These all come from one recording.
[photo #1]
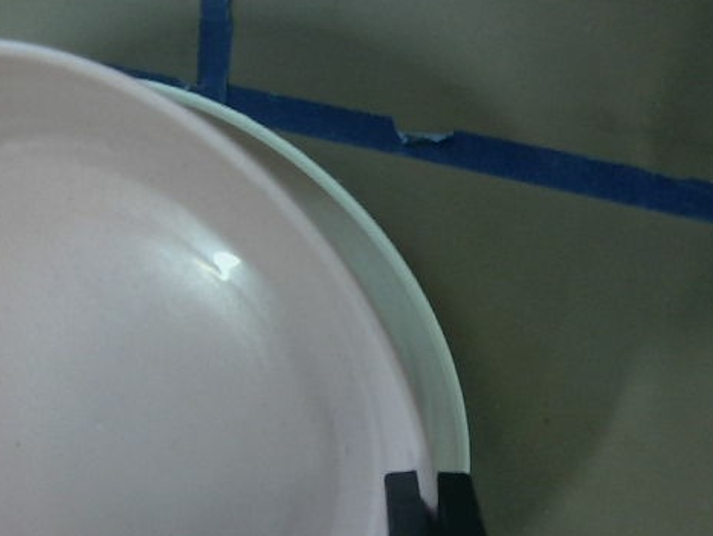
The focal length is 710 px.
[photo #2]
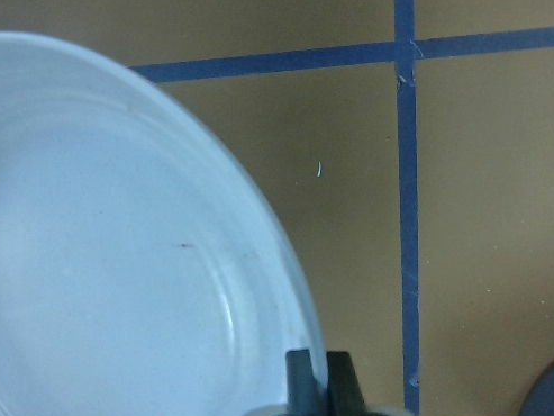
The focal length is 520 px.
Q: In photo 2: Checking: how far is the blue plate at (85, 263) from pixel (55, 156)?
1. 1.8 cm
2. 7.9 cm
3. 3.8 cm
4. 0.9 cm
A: 3
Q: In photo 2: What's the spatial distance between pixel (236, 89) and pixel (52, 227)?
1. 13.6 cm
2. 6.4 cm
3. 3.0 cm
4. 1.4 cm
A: 1
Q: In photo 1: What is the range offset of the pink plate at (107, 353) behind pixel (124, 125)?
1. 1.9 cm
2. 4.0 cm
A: 2
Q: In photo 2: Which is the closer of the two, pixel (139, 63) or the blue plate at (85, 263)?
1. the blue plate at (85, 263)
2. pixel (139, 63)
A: 1
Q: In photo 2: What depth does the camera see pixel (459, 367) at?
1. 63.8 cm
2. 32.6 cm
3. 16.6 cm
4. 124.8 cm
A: 2
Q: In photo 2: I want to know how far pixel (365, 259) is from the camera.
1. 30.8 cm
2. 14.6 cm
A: 1
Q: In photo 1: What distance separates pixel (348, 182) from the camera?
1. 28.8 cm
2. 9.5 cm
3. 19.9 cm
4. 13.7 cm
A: 3
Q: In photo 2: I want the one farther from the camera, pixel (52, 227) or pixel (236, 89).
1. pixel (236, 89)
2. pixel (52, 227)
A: 1
